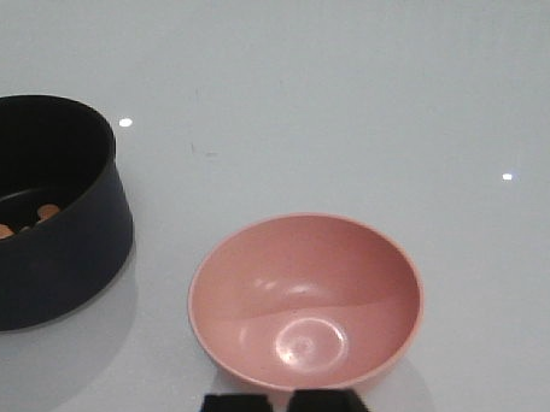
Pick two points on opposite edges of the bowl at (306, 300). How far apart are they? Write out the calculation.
Actual size ≈ 13.7 cm
Edge pixels: (188, 302), (422, 302)
Size in the image = 422 - 188 = 234 px
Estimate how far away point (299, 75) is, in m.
0.639
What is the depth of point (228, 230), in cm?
47.8
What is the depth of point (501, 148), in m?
0.525
